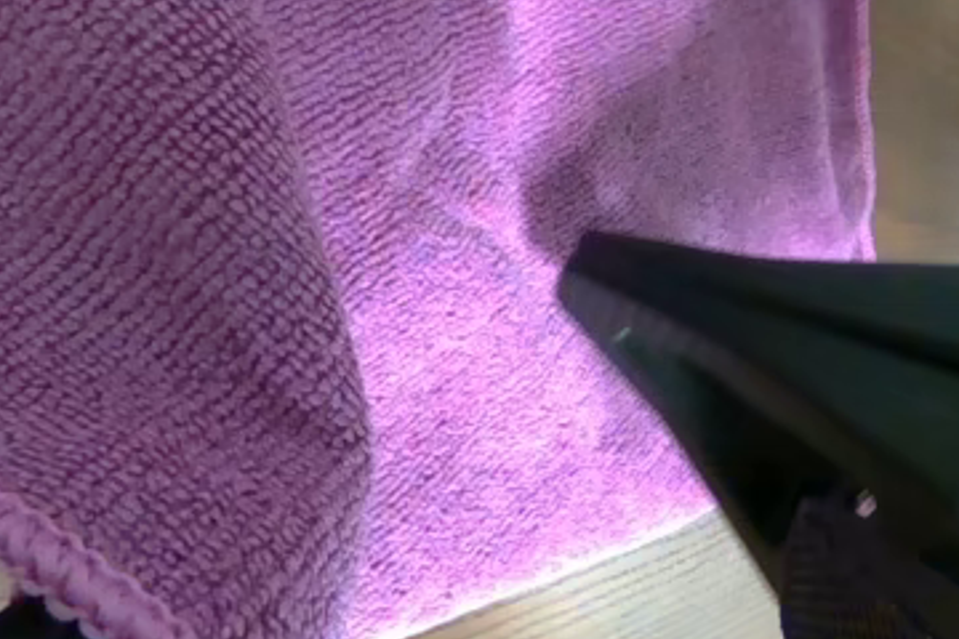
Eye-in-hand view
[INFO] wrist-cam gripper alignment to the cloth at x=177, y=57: left 4 cm; up 5 cm
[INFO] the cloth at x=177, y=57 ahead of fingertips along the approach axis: 3 cm
